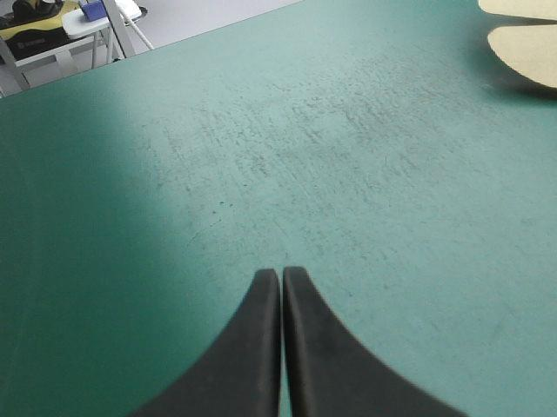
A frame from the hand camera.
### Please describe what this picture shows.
The picture shows a largely empty green surface viewed from above, with two dark gripper fingers at the bottom edge, pale tan rounded pieces at the upper right, and some assorted items in the background at the upper left.

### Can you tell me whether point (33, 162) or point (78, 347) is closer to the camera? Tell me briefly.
Point (78, 347) is in front.

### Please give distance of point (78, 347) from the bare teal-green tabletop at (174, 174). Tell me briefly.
Best guess: 19.3 centimeters.

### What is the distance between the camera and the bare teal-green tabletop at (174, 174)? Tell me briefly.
45.4 centimeters or so.

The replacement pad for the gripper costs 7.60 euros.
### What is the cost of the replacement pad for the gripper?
The replacement pad for the gripper costs 7.60 euros.

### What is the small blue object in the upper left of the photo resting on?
The small blue object is resting on a white surface with legs.

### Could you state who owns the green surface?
The photo does not show who owns the green surface, so I cannot tell.

